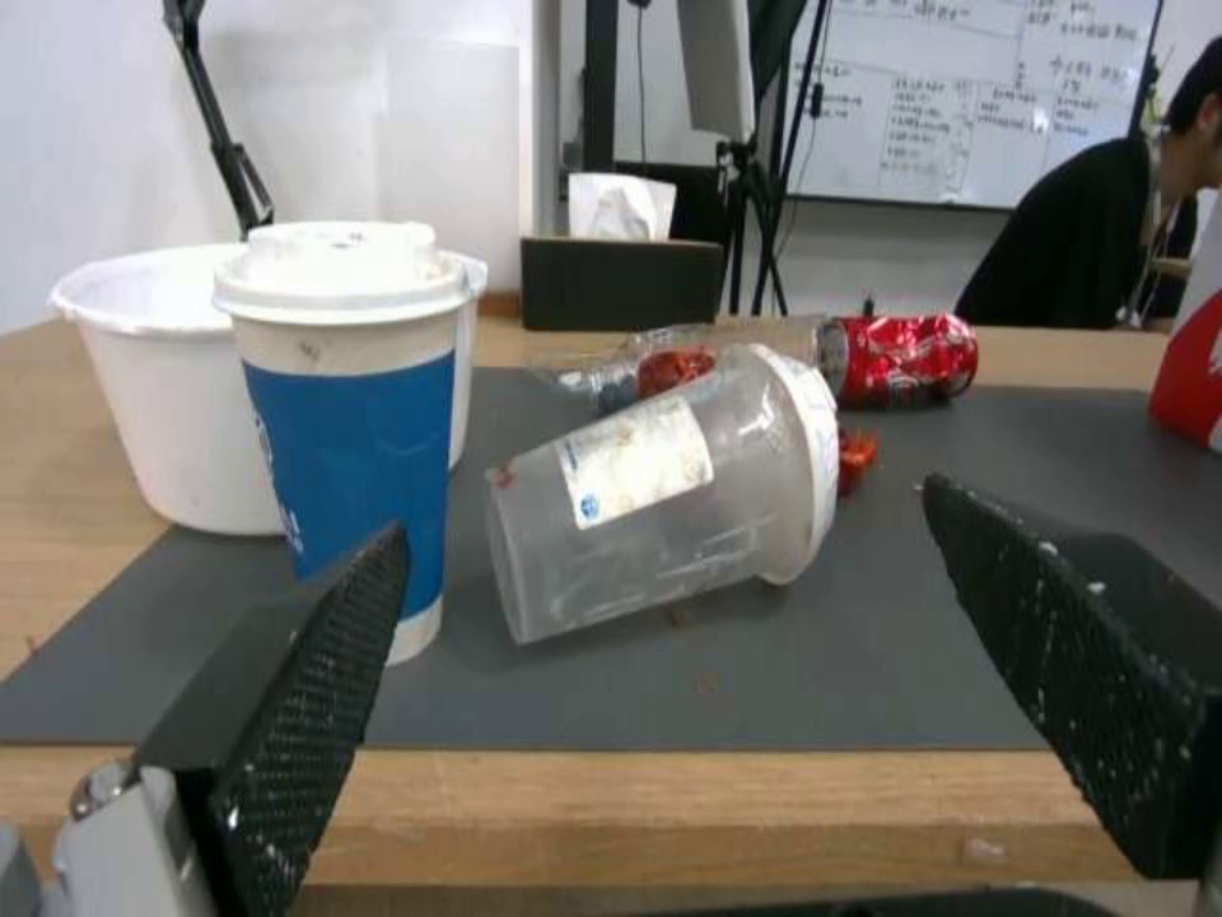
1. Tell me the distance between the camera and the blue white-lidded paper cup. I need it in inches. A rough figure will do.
8
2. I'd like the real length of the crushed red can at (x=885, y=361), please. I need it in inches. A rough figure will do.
6
